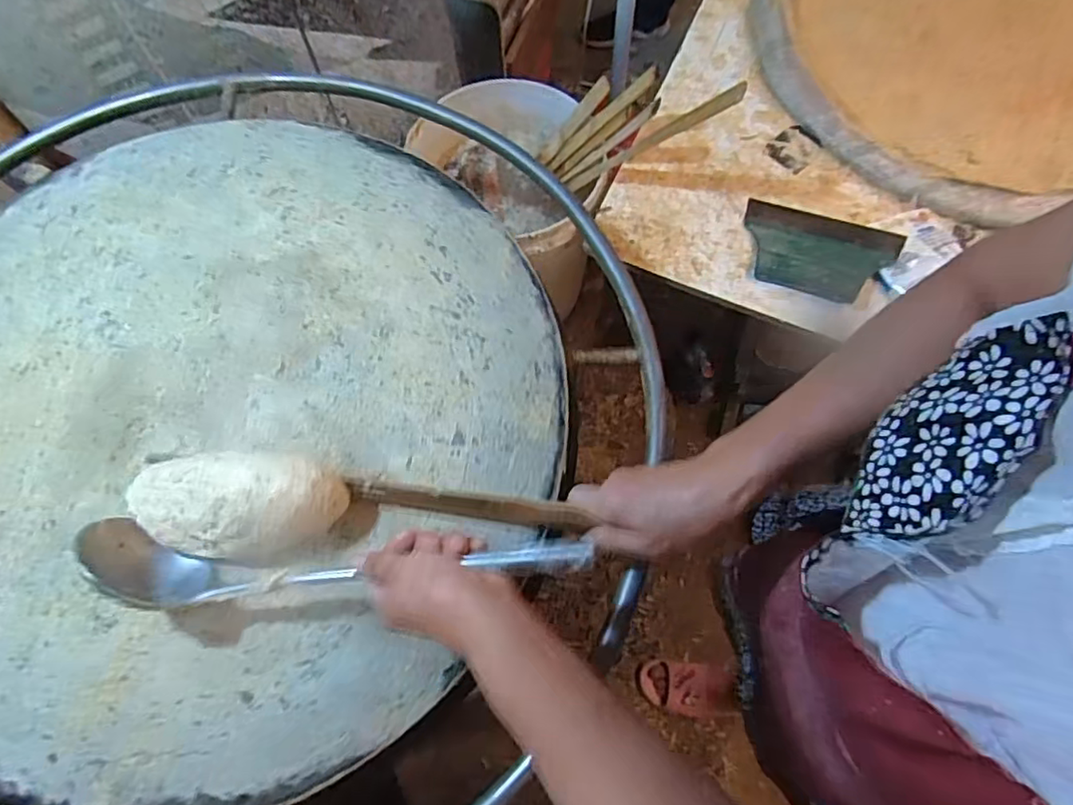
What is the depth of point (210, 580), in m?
0.41
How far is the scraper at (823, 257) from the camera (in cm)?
78.0
